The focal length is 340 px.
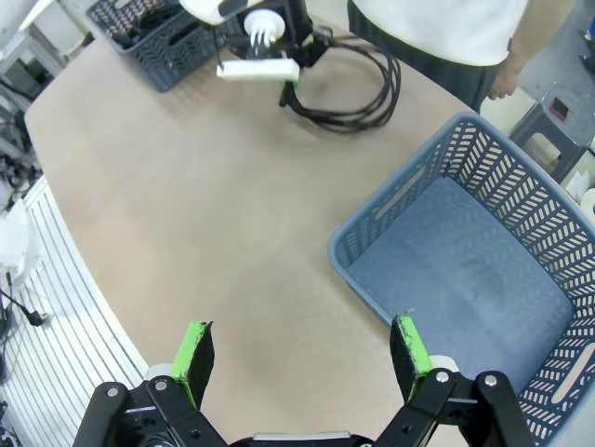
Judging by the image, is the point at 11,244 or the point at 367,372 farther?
the point at 11,244

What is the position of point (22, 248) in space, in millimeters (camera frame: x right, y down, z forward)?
(-704, 46, 654)

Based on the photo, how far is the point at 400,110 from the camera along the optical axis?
46.4 cm

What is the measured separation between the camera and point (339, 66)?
50.4cm

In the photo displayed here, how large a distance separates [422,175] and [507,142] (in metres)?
0.103

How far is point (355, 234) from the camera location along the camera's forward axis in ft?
1.063

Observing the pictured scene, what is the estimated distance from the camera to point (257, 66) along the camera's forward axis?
0.924ft

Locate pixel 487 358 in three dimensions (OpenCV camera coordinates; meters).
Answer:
(0.232, 0.158, 0.346)

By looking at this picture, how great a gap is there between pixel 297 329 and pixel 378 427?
6.21 inches

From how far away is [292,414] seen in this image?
1.191ft

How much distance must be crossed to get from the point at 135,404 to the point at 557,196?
1.258ft

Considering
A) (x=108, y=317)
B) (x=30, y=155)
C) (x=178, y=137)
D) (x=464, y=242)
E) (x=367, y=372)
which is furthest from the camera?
(x=30, y=155)

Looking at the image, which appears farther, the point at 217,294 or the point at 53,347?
the point at 53,347

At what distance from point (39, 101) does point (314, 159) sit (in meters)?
0.736

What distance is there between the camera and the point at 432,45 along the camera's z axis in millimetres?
458

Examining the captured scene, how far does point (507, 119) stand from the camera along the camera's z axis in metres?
1.349

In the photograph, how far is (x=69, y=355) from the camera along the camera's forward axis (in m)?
0.573

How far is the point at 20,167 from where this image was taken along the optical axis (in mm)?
1654

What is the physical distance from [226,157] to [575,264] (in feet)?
1.620

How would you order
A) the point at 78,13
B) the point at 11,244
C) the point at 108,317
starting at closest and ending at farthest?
the point at 108,317 → the point at 11,244 → the point at 78,13

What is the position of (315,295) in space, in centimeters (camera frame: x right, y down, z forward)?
(2.1, 7.9, 40.3)

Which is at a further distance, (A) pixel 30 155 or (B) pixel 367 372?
(A) pixel 30 155

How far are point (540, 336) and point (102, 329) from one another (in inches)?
29.45
